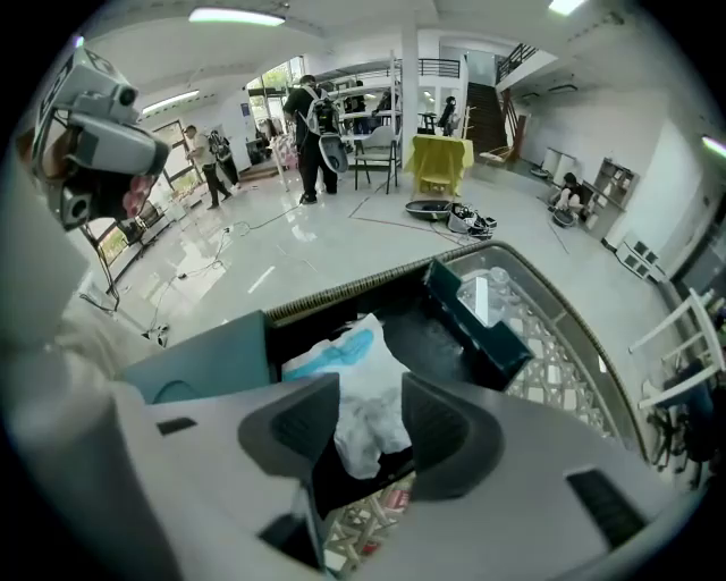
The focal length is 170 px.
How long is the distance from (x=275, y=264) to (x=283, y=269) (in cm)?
11.5

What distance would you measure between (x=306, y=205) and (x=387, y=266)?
149.4 cm

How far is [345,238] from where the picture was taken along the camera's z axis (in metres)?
1.443

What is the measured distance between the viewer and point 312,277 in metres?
1.185

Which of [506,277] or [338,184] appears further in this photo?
[338,184]

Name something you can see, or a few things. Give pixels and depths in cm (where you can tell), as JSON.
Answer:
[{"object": "wire basket", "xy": [573, 359]}, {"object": "open box", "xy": [436, 323], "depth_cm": 19.2}]

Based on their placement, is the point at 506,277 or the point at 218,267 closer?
the point at 506,277

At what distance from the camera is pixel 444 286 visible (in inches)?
7.03

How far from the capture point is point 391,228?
148.4 centimetres

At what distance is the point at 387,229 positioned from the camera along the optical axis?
4.845 feet

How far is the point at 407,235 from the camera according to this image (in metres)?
1.397

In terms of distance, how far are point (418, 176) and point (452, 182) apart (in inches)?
14.81

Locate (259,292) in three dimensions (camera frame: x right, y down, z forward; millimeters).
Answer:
(-805, 21, 1144)

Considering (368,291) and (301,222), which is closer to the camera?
(368,291)

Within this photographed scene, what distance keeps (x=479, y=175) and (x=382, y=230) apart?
2546 millimetres

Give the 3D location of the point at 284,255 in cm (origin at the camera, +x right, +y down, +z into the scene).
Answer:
(-72.1, -28.7, 137.3)

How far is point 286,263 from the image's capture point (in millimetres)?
1307

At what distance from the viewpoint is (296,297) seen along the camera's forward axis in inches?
42.96
